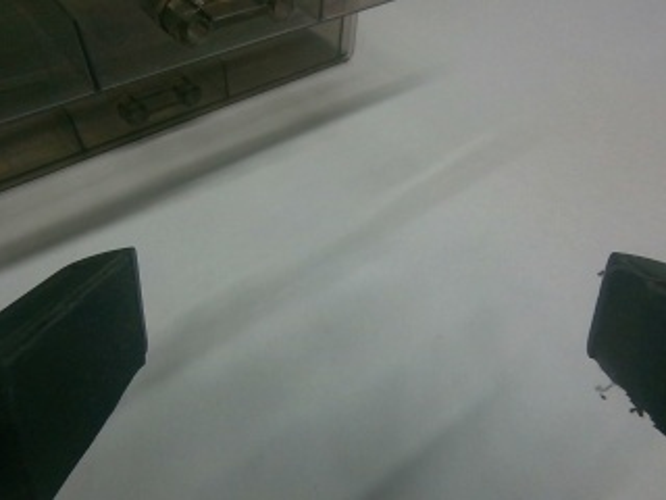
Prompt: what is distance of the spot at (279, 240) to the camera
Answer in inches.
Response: roughly 6.9 in

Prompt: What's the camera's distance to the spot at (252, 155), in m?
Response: roughly 0.205 m

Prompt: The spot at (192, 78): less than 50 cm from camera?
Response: yes

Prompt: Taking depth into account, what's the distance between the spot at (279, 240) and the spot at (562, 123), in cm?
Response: roughly 16.8 cm

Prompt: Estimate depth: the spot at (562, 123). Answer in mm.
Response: roughly 240 mm

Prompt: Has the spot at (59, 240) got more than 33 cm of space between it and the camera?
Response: no

